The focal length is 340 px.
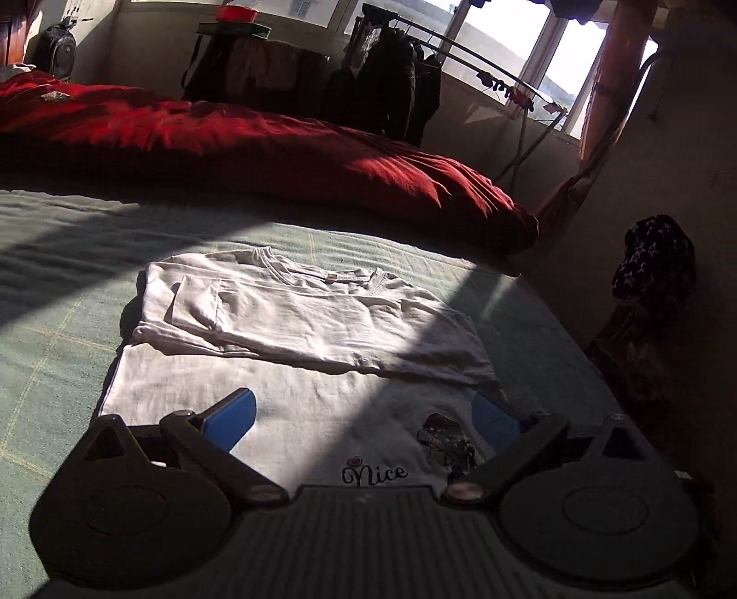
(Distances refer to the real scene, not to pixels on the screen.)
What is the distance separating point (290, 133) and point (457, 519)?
2.792 ft

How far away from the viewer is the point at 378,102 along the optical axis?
1408mm

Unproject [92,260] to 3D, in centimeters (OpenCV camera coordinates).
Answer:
(-37.5, -7.0, 35.9)

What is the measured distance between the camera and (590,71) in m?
1.621

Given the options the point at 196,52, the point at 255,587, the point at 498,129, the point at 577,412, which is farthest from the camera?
the point at 498,129

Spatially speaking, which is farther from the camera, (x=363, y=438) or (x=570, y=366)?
(x=570, y=366)

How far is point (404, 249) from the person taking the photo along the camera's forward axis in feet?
2.286

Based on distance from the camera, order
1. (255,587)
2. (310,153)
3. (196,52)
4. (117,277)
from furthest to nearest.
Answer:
(196,52) → (310,153) → (117,277) → (255,587)

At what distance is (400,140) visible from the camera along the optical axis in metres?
1.408

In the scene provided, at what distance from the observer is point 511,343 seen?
570mm

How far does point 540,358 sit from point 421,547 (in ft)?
1.995

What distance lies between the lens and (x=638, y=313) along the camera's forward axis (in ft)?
3.274

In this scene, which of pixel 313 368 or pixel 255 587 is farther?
pixel 313 368

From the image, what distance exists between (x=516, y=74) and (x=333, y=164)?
103.42 inches

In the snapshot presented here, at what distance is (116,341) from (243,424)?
0.272 m

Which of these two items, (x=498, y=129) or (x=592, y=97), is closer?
(x=592, y=97)

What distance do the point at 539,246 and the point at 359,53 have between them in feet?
5.332

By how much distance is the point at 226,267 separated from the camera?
44.9 cm

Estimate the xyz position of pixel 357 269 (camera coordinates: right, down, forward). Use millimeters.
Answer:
(-13, -68, 566)

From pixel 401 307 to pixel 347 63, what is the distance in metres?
1.817

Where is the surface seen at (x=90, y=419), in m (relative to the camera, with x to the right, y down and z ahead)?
(-0.239, 0.095, 0.217)

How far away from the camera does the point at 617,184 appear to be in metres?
1.394

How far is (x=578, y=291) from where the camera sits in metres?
1.600
